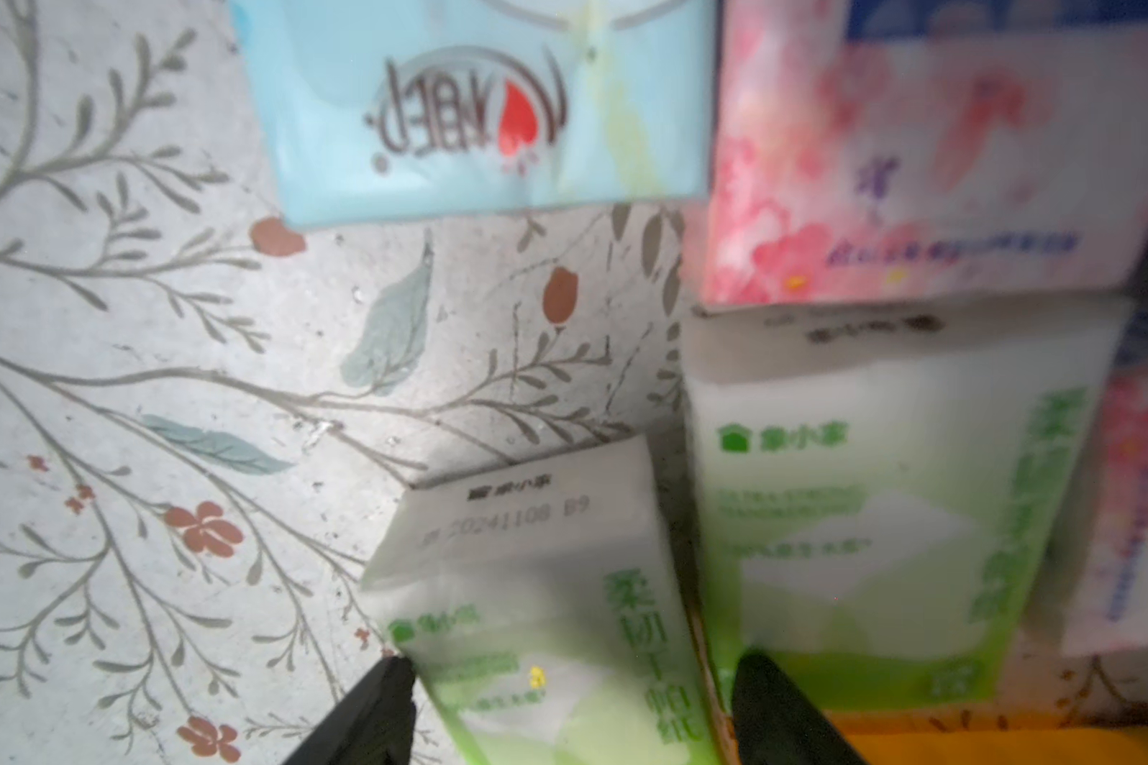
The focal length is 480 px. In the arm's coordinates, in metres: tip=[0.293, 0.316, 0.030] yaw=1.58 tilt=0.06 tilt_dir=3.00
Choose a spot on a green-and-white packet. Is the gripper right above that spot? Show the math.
Green-and-white packet: at (554, 658)
Where the gripper would land: (584, 682)
Error right in the image ~ -0.006 m
Error up in the image ~ 0.012 m
Image right, in the arm's axes = (cos(yaw), sin(yaw)) = (cos(1.58), sin(1.58)) = (-0.009, 1.000)
Image up, in the arm's axes = (-sin(yaw), cos(yaw)) = (-1.000, -0.009)
Move = error right * image right + error up * image up = -0.006 * (-0.009, 1.000) + 0.012 * (-1.000, -0.009) = (-0.012, -0.006) m
Target = tip + move = (0.293, 0.316) + (-0.012, -0.006) = (0.281, 0.310) m
Distance to move = sqrt((-0.012)**2 + (-0.006)**2) = 0.013 m
Lined up (within 0.02 m)? 0.013 < 0.02, so yes
